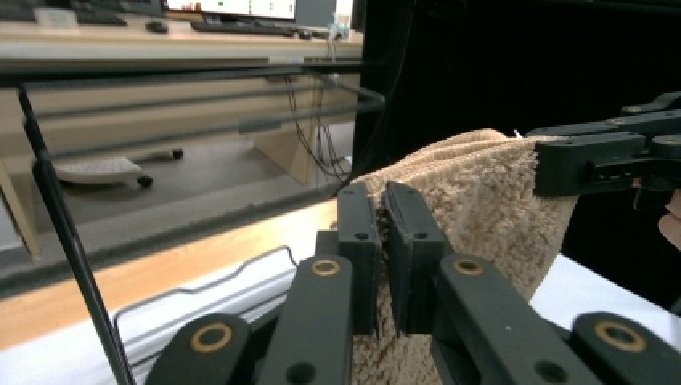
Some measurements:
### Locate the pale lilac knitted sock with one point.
I can't tell, because I don't see any pale lilac knitted sock.

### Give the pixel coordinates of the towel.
column 473, row 193

